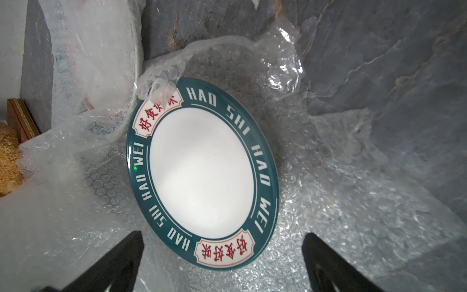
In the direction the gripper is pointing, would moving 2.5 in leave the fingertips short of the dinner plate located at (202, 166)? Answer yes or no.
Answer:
Yes.
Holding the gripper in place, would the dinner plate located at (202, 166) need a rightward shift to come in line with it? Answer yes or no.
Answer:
Yes.
